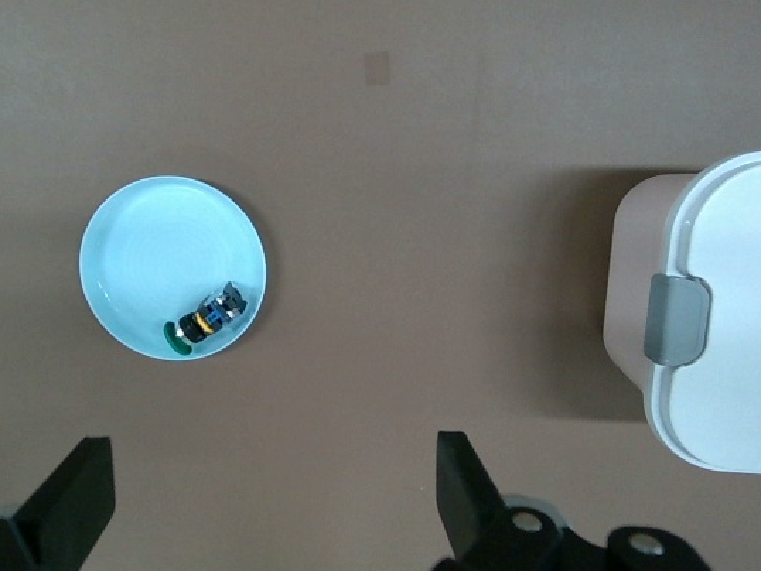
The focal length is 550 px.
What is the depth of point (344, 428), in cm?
57.2
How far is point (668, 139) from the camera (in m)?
0.509
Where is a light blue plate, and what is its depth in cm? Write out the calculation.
Pixel: (169, 239)
Edge pixels: (79, 268), (265, 268)
Apparent size = 265 − 79 = 186 px
Real size ≈ 18.3 cm
Distance from the camera = focal length × real size / apparent size = 550 × 18.3 / 186 = 54.1 cm
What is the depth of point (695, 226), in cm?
37.1
